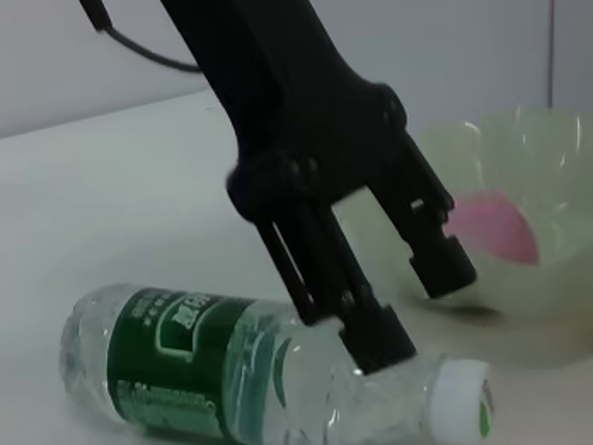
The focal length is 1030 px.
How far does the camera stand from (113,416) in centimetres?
43.1

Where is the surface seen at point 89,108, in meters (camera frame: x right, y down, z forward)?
(-0.189, -0.104, 0.942)

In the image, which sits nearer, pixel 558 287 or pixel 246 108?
pixel 246 108

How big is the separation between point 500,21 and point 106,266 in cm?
30.3

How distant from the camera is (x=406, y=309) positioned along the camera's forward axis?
0.532m

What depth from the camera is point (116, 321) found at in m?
0.421

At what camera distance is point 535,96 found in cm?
68.2

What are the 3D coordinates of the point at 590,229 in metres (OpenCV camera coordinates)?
(0.165, 0.004, 0.594)

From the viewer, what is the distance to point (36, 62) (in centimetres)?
90.6

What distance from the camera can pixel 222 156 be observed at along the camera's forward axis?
0.801 meters

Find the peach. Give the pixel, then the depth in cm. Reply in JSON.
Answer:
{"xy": [493, 227], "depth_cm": 50.5}

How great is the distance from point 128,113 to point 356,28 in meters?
0.230

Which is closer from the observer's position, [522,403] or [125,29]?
[522,403]

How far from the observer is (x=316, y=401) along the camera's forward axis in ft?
1.288

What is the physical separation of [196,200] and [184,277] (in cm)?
12.7

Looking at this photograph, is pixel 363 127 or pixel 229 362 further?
pixel 229 362

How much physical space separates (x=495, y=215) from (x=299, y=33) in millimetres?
213

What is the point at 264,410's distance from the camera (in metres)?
0.395
